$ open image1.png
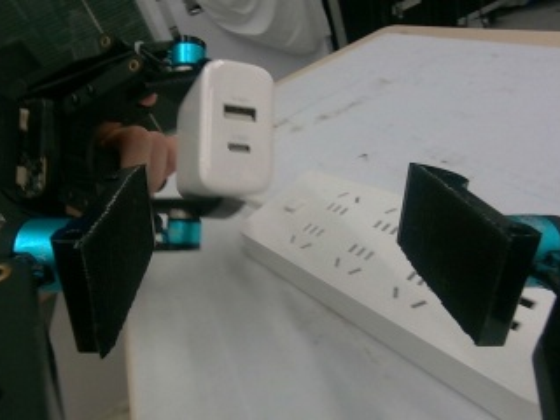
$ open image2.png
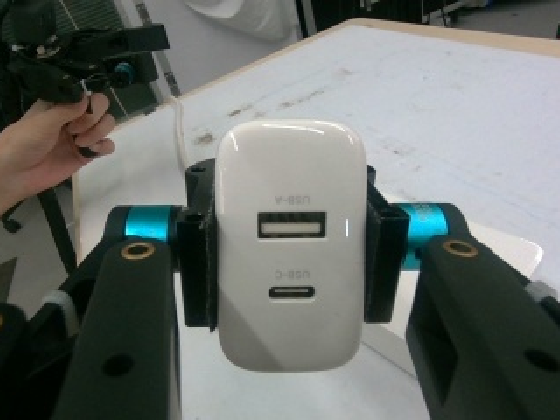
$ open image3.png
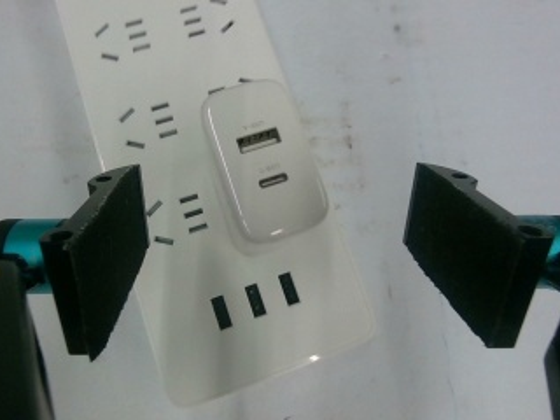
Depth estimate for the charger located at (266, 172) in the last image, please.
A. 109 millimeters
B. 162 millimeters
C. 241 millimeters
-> A. 109 millimeters
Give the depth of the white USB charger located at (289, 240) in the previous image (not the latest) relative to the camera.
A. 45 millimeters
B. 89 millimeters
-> B. 89 millimeters
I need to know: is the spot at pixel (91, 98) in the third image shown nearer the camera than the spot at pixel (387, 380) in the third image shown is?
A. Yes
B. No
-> A. Yes
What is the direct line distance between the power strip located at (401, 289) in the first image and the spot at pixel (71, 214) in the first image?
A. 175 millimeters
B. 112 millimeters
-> A. 175 millimeters
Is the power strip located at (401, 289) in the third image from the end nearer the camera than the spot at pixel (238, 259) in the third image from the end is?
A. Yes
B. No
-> A. Yes
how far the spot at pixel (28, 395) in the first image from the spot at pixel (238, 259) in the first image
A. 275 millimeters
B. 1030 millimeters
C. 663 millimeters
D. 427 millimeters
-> A. 275 millimeters
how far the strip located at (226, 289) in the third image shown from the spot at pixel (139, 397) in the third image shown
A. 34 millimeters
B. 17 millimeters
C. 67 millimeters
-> C. 67 millimeters
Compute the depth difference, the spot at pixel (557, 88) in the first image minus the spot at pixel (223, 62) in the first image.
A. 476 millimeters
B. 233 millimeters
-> B. 233 millimeters
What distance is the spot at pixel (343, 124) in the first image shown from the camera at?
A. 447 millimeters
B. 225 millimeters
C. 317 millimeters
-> A. 447 millimeters
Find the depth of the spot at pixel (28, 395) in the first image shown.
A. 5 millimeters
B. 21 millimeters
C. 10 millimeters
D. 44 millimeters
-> D. 44 millimeters
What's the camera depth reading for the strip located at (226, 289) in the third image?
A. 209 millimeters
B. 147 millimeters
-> B. 147 millimeters
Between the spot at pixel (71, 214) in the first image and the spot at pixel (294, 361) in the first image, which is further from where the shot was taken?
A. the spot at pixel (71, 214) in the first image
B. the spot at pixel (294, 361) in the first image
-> B. the spot at pixel (294, 361) in the first image
